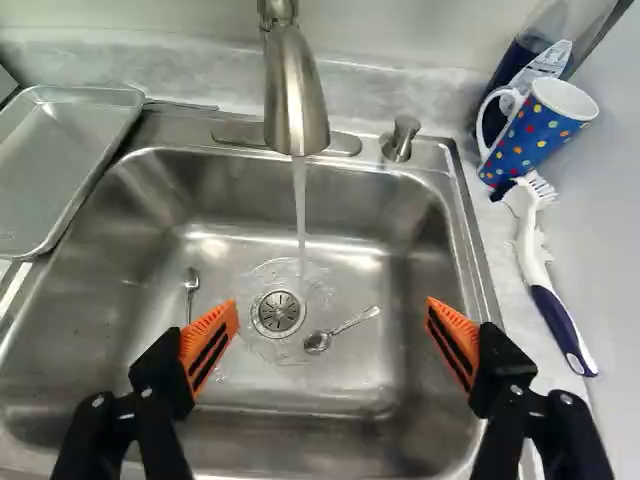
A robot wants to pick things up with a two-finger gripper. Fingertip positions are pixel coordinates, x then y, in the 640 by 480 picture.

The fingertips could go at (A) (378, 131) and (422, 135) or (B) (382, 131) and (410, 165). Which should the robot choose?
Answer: A

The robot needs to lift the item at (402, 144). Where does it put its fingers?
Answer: [[384, 132], [418, 145]]

